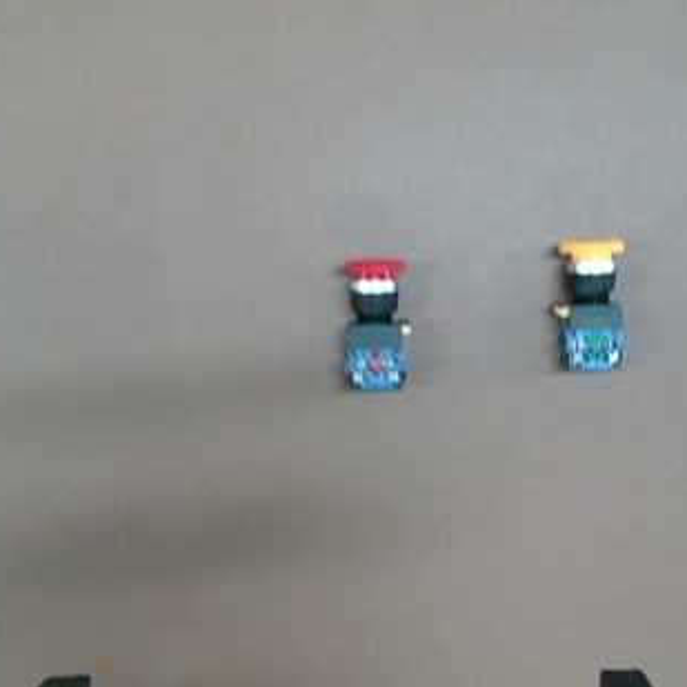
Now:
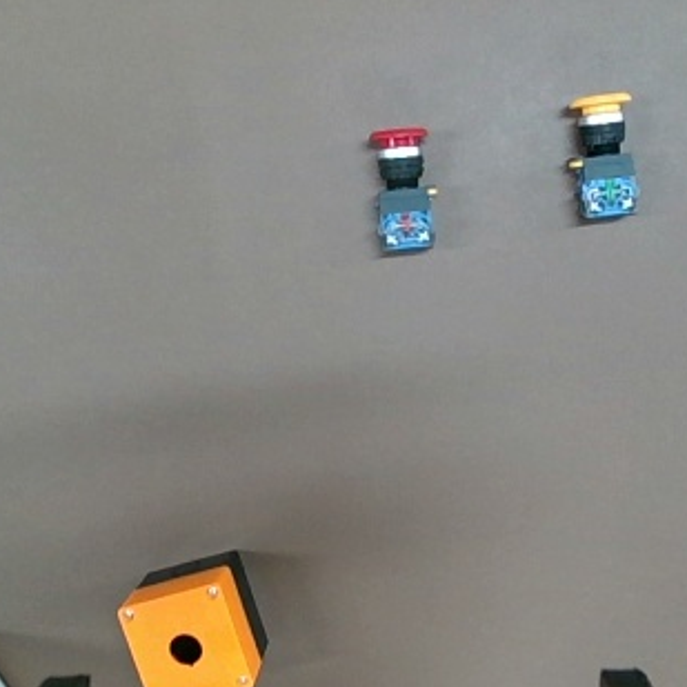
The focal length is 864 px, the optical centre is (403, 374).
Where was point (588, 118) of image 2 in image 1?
[577, 265]
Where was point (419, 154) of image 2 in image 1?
[394, 289]
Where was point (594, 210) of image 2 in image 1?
[578, 361]
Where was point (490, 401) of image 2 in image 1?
[453, 551]
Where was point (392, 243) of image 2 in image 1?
[358, 382]
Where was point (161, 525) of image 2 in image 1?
[83, 663]
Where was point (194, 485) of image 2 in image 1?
[124, 622]
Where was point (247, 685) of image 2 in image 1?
out of view
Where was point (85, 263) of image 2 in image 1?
[21, 374]
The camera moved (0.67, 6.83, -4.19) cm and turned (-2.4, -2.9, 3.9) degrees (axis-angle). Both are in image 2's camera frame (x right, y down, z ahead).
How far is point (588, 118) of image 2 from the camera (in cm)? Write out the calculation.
Match in image 1: (577, 265)
Lens distortion: small
With the camera's turn undone = (577, 265) rotated by (2.4, 2.9, -3.9) degrees = (615, 213)
Parallax in y = 213 - 118 = 95 px
Pixels from centre = 213 - 374 = -161 px
Depth = (focal length * move down - pixels from centre * move ahead) / parallax = (864 * 6.83 - (-161) * (-4.19)) / 95 = (5901.12 - 674.59) / 95 = 5226.53 / 95 = 55.0 cm
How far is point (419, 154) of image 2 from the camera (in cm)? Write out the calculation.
Match in image 1: (394, 289)
Lens distortion: small
With the camera's turn undone = (394, 289) rotated by (2.4, 2.9, -3.9) degrees = (431, 252)
Parallax in y = 252 - 154 = 98 px
Pixels from centre = 252 - 374 = -122 px
Depth = (focal length * move down - pixels from centre * move ahead) / parallax = (864 * 6.83 - (-122) * (-4.19)) / 98 = (5901.12 - 511.18) / 98 = 5389.94 / 98 = 55.0 cm
